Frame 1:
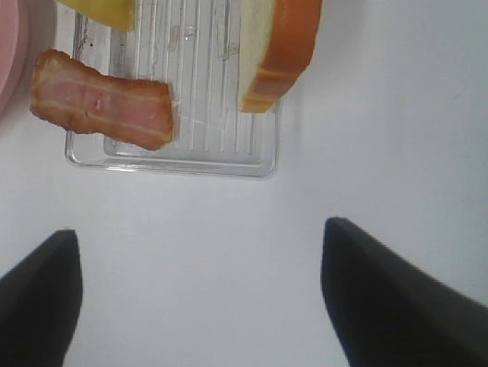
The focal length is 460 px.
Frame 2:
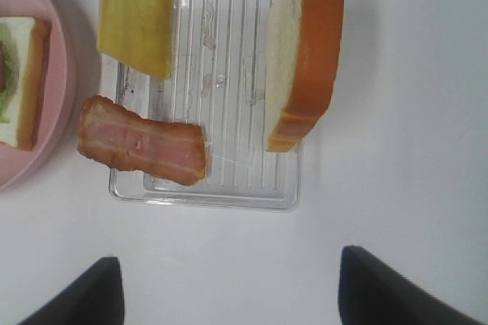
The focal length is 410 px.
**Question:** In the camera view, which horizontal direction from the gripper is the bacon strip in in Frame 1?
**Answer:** left

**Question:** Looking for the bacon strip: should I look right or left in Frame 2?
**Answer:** left

